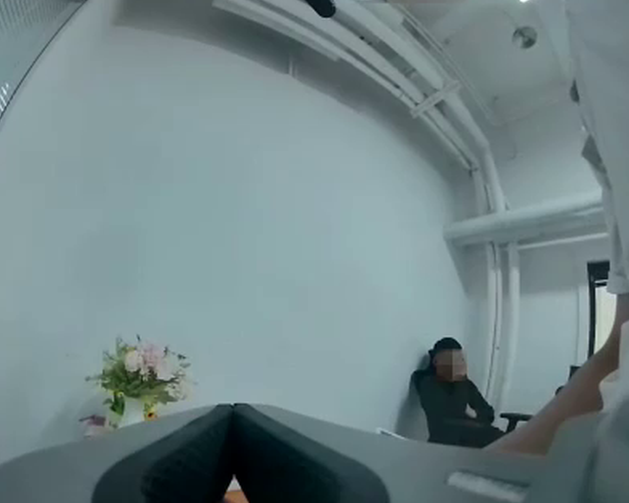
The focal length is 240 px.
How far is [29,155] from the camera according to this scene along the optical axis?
0.484 meters

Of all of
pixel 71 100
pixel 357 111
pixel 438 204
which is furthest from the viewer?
pixel 438 204

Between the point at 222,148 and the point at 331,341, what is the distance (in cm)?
105.9

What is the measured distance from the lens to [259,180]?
3.587 ft

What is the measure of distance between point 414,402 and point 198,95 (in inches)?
91.84

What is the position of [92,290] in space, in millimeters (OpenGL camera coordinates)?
(-752, -116, -595)

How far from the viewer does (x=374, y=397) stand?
1.352 meters

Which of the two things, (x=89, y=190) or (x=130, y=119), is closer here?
(x=89, y=190)

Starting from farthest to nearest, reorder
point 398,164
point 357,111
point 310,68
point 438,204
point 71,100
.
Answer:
point 438,204
point 398,164
point 357,111
point 310,68
point 71,100

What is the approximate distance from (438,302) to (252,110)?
1.868 meters

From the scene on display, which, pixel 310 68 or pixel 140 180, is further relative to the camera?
pixel 310 68

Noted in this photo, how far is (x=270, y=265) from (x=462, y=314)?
205.9 cm

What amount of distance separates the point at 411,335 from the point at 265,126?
1565mm

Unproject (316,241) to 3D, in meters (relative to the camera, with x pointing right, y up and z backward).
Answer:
(0.013, 0.048, -1.233)

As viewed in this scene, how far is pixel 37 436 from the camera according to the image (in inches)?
13.09

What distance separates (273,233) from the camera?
108.8 cm

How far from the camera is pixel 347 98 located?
1.657 metres

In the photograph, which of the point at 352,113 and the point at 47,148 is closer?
the point at 47,148

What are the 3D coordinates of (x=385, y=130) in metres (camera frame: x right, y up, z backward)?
(0.575, 0.916, -1.863)

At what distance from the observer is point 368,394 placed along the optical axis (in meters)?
1.319

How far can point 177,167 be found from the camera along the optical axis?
2.847 ft

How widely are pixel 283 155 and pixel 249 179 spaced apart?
253 millimetres

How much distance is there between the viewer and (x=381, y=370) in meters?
1.409
